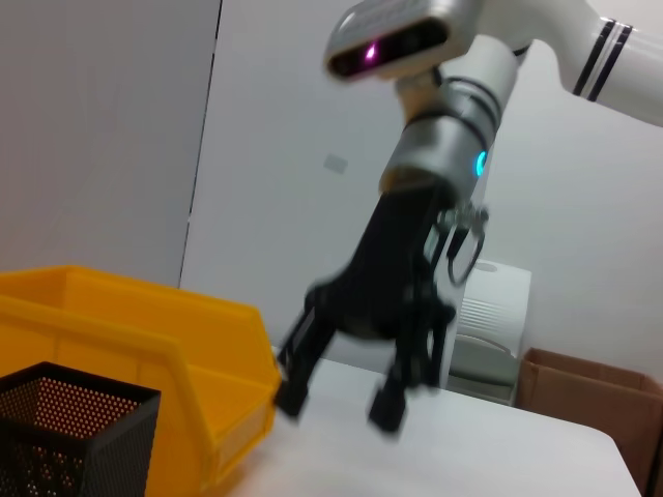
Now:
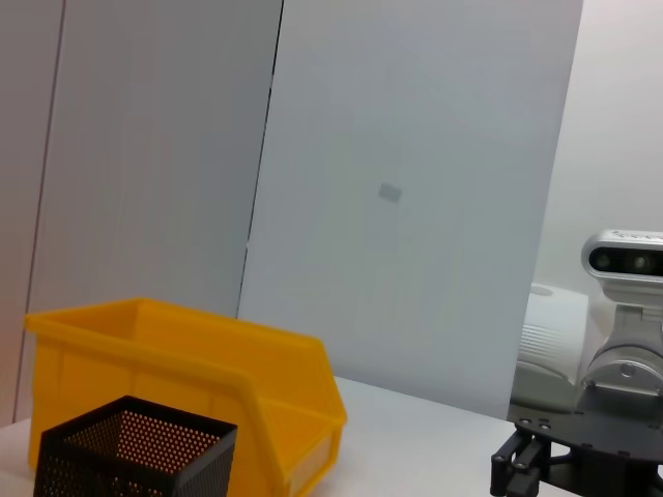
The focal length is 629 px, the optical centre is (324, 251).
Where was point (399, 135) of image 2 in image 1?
[344, 105]
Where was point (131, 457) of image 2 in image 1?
[49, 425]
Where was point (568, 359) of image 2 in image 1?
[510, 333]
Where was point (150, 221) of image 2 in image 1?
[83, 187]
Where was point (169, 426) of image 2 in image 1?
[89, 392]
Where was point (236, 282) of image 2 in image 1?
[178, 253]
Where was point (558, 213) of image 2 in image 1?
[505, 192]
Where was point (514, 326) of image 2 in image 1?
[454, 298]
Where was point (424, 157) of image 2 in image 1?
[369, 129]
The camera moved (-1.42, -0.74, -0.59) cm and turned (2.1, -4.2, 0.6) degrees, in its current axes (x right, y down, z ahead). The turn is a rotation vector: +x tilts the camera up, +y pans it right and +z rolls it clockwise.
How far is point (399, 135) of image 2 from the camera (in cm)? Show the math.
Match in image 1: (344, 105)
Lens distortion: small
With the camera's turn undone = (344, 105) rotated by (-2.1, 4.2, -0.6) degrees = (389, 128)
Disparity in x = 389 - 399 = -10 px
Pixels from centre = 389 - 324 = 65 px
Depth = (focal length * move right - pixels from centre * move ahead) / disparity = (629 * (-1.42) - 65 * (-0.59)) / (-10) = (-893.18 - (-38.35)) / (-10) = -854.83 / (-10) = 85.5 cm
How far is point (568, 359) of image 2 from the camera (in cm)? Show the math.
Match in image 1: (510, 333)
Lens distortion: small
With the camera's turn undone = (510, 333) rotated by (-2.1, 4.2, -0.6) degrees = (564, 357)
Disparity in x = 564 - 568 = -4 px, too small to triangulate
Estimated depth ≈ 259.1 cm
